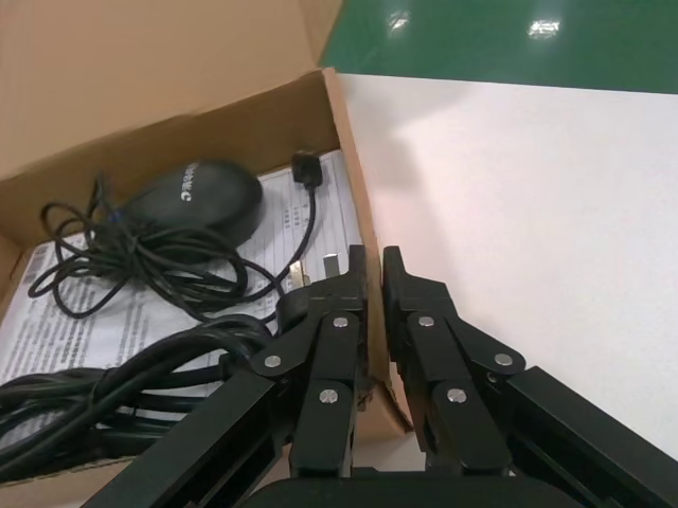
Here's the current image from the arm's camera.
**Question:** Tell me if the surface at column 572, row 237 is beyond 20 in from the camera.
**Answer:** no

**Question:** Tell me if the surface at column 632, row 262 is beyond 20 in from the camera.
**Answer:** no

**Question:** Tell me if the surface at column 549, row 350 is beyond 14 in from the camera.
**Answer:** no

